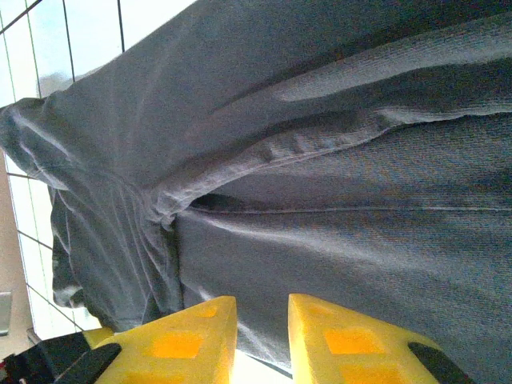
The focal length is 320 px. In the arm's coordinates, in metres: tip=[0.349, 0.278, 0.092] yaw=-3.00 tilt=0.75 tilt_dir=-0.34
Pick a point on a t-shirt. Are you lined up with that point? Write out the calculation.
T-shirt: at (320, 160)
Going straight down, the gripper lands at: (359, 251)
Offset right in the picture: about -0.019 m
Offset up in the picture: about 0.042 m
Picture right, in the arm's axes = (cos(yaw), sin(yaw)) = (cos(-3.00), sin(-3.00)) = (-0.990, -0.141)
Picture up, in the arm's axes = (-sin(yaw), cos(yaw)) = (0.141, -0.990)
Move = offset right * picture right + offset up * picture up = -0.019 * (-0.990, -0.141) + 0.042 * (0.141, -0.990) = (0.025, -0.039) m
Target = tip + move = (0.349, 0.278) + (0.025, -0.039) = (0.374, 0.239) m
Length of the move = sqrt(0.025^2 + (-0.039)^2) = 0.046 m
Lined up (within 0.02 m)? 0.046 >= 0.02, so no
